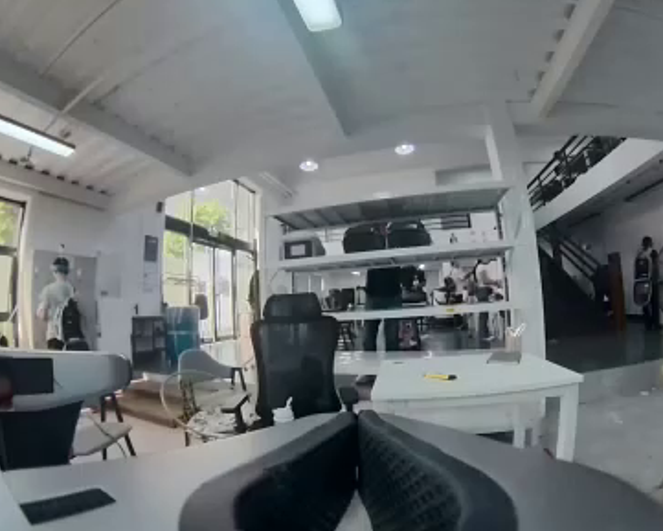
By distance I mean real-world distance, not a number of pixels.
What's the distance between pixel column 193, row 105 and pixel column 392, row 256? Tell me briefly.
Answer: Around 2.40 meters, point to point.
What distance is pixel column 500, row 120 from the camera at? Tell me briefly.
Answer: Around 2.37 meters.
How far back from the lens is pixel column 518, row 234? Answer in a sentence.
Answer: It's roughly 1.97 meters from the lens.
